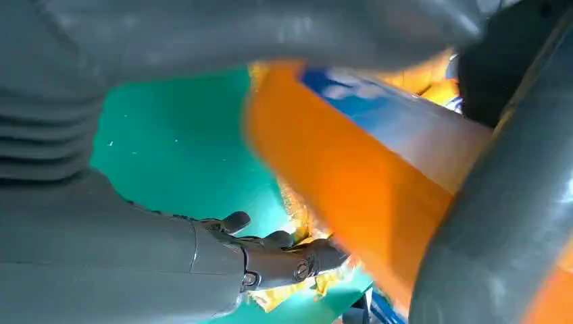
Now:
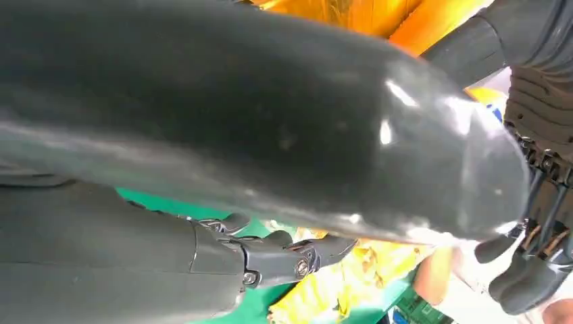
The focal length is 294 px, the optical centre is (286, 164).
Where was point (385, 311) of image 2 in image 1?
[363, 292]
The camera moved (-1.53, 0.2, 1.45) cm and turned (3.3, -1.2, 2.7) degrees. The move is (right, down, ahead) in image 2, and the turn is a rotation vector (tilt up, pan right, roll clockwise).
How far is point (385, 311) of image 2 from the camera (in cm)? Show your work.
Same point in image 1: (363, 292)
Lens distortion: small
Without the rotation = (363, 292) rotated by (-3.3, 1.2, -2.7) degrees = (378, 309)
Shift in x = 378 - 385 = -7 px, too small to triangulate
Depth by eye ~ 80.7 cm
